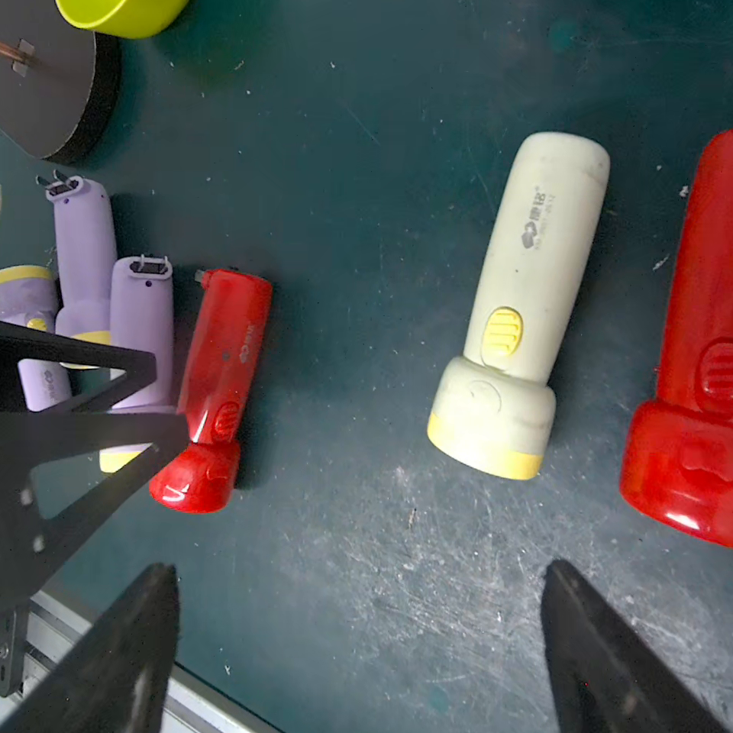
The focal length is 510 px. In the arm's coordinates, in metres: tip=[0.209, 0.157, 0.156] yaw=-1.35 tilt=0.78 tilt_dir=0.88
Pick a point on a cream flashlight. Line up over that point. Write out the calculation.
Cream flashlight: pixel (518, 321)
Going straight down, the gripper lands at: (511, 483)
Gap right in the image ≈ 0.006 m
Gap up in the image ≈ 0.055 m
Image right, in the arm's axes = (cos(yaw), sin(yaw)) = (cos(-1.35), sin(-1.35)) = (0.219, -0.976)
Image up, in the arm's axes = (-sin(yaw), cos(yaw)) = (0.976, 0.219)
Move = gap right * image right + gap up * image up = 0.006 * (0.219, -0.976) + 0.055 * (0.976, 0.219) = (0.055, 0.006) m
Goal = tip + move = (0.209, 0.157) + (0.055, 0.006) = (0.264, 0.163) m
Length of the move = sqrt(0.055^2 + 0.006^2) = 0.055 m
Lined up already (within 0.02 m)? 0.055 >= 0.02, so no
